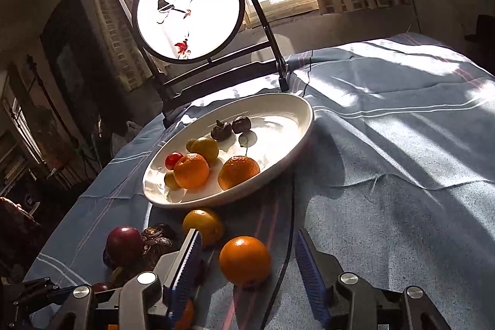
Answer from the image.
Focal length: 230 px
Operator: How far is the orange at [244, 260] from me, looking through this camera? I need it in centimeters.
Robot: 15.0 centimeters
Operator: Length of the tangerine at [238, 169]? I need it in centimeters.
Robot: 4.1 centimeters
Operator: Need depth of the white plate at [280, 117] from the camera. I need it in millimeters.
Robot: 342 millimeters
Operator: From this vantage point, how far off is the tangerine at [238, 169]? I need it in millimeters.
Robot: 219 millimeters
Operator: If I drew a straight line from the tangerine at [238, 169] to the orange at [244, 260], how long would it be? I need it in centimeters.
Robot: 9.4 centimeters
